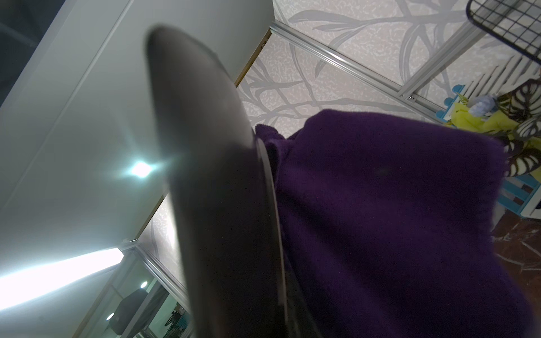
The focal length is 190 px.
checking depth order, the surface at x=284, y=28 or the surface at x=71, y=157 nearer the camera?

the surface at x=284, y=28

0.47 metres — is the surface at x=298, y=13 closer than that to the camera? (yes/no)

no

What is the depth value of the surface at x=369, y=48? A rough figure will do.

0.60 metres

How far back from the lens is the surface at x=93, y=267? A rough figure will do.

0.58 metres

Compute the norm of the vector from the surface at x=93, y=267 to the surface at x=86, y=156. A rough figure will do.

1.37 metres

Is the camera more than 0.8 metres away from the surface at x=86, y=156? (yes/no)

yes

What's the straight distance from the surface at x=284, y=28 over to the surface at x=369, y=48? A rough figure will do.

0.33 metres

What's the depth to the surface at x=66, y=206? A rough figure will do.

1.60 metres

